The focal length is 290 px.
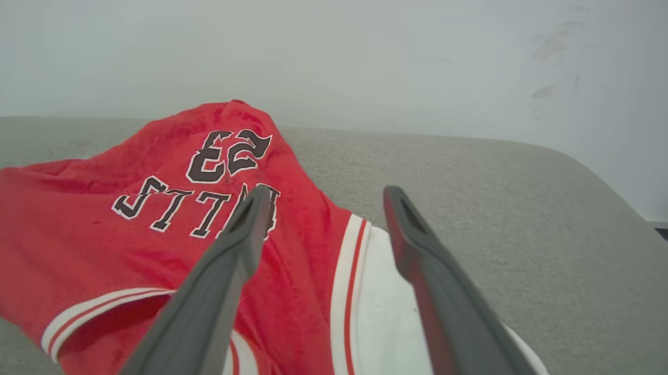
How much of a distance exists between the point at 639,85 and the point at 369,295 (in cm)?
68.4

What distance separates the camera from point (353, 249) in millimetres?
224

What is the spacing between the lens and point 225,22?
19.34 inches

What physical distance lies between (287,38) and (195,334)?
1.768 ft

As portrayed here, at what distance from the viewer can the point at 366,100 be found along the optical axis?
566 millimetres

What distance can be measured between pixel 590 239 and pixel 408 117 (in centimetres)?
37.6

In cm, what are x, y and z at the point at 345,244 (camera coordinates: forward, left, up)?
(22.8, -0.9, -4.4)

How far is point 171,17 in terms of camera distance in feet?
1.61

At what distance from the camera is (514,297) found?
21.9 cm

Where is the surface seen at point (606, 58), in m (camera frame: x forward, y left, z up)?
(0.494, -0.484, 0.229)

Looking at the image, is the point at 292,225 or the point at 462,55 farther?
the point at 462,55

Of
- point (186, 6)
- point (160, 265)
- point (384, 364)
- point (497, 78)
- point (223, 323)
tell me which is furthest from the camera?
point (497, 78)

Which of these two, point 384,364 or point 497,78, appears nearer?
point 384,364

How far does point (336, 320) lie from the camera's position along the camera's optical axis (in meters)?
0.19

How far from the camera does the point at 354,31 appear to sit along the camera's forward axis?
492mm

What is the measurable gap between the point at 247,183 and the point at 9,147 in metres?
0.36

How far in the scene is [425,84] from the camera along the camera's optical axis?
0.54m

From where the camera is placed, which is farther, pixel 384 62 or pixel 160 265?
pixel 384 62

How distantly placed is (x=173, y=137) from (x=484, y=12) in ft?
1.70

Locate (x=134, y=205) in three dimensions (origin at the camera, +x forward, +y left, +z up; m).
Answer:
(0.250, 0.181, -0.017)

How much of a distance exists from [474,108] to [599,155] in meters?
0.31

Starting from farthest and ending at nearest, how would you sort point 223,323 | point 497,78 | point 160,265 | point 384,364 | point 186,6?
point 497,78
point 186,6
point 160,265
point 384,364
point 223,323

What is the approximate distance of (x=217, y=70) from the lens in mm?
544
